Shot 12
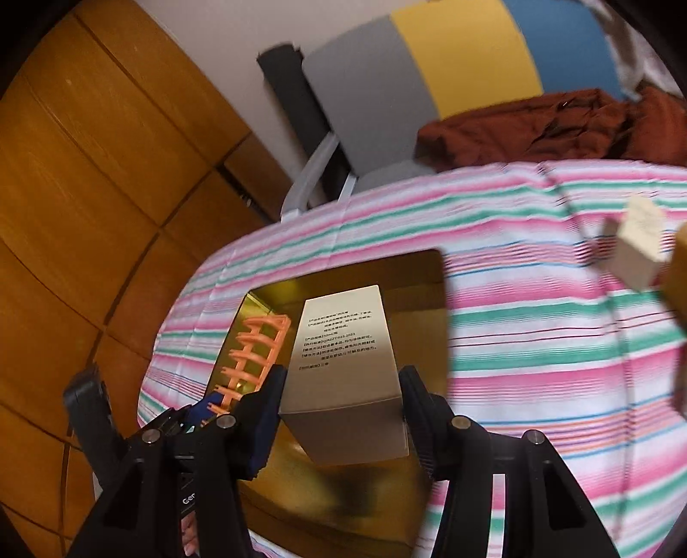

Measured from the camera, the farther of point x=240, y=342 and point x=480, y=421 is point x=240, y=342.
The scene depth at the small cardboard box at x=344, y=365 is 11.2 cm.
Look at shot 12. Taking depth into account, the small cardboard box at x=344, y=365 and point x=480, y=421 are 13.6 cm apart.
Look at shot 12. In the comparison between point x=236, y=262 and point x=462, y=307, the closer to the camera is point x=462, y=307.
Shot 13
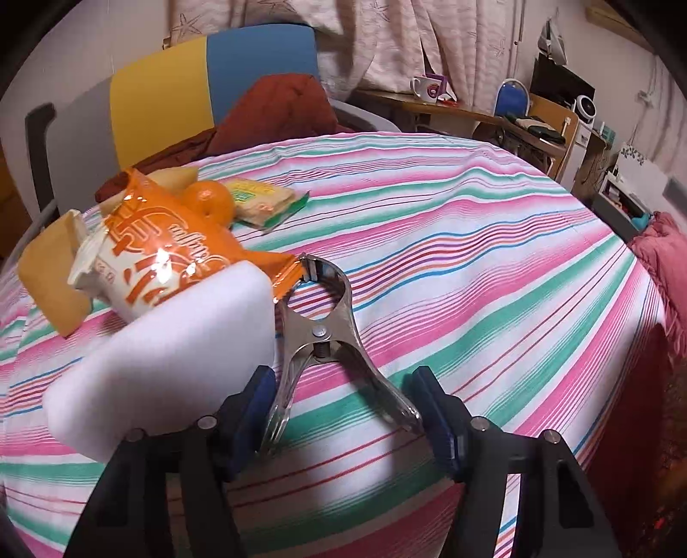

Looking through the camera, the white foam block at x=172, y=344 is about 7.5 cm away.
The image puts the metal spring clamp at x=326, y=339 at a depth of 12.0 cm.
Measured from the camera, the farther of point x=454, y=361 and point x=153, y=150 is point x=153, y=150.
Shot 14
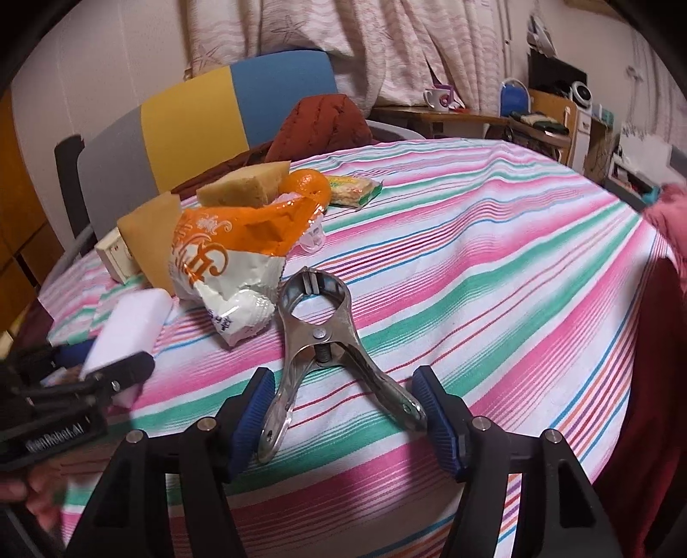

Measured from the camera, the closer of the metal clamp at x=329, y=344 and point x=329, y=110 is the metal clamp at x=329, y=344.
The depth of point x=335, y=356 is 12.5 cm.
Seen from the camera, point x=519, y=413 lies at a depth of 9.6 cm.
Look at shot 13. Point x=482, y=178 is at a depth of 27.7 cm.
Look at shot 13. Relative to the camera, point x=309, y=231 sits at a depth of 20.1 cm.
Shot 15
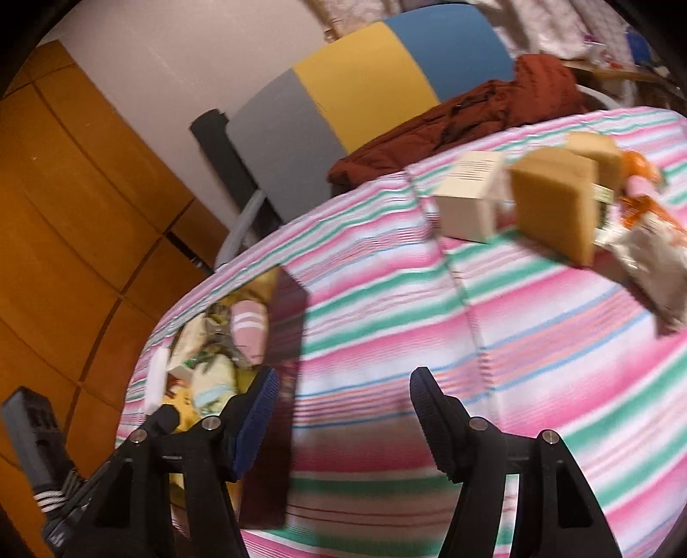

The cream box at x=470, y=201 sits 18.5 cm from the camera.
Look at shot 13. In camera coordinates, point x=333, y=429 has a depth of 10.6 cm.
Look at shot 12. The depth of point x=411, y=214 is 33.7 cm.
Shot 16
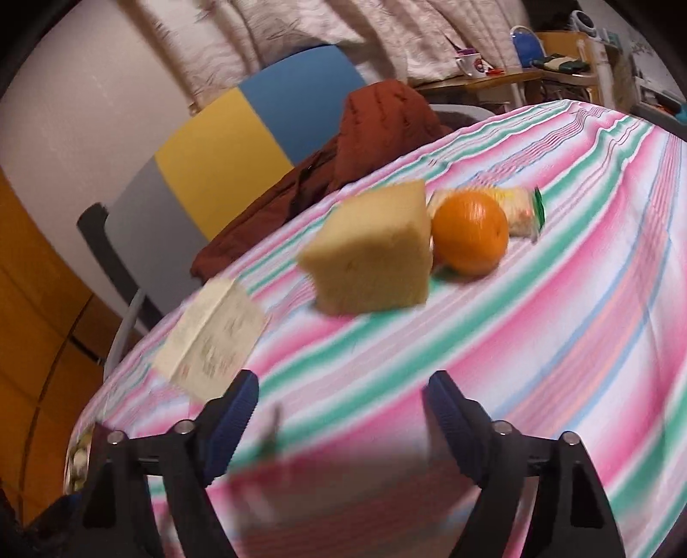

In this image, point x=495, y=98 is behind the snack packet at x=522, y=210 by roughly 47.7 cm.
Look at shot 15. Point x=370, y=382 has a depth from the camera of 19.7 cm.
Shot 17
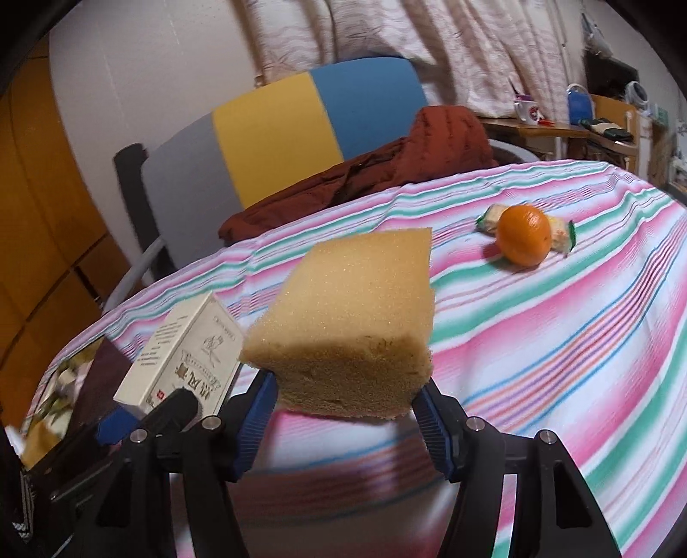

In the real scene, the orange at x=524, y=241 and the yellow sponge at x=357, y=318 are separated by 16.1 cm, point to point.
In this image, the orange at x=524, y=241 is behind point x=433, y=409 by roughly 7.9 cm.
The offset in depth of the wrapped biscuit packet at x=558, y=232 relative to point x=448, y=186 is -15.6 cm.
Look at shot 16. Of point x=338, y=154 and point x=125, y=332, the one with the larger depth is point x=125, y=332.
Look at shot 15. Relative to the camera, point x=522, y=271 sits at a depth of 17.3 cm.
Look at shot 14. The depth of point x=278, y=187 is 23.3 cm.
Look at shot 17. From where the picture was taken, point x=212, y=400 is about 14.6 cm away.
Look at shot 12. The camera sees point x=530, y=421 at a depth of 14.5 cm.
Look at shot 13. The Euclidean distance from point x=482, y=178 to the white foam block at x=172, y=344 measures 35.5 cm.
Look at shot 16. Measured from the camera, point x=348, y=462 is 11.5 cm away.
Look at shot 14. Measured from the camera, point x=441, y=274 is 16.9 cm away.
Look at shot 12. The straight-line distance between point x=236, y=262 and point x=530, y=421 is 57.6 cm.
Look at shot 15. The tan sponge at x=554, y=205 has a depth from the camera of 13.4 cm.
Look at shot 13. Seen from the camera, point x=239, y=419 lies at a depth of 7.7 cm.
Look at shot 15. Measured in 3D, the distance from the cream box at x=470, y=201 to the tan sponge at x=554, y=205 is 7.1 cm.
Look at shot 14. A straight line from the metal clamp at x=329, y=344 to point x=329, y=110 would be 49.6 cm long.
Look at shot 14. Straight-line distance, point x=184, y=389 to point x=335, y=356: 9.2 cm.
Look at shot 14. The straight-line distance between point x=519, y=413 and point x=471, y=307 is 7.0 cm.
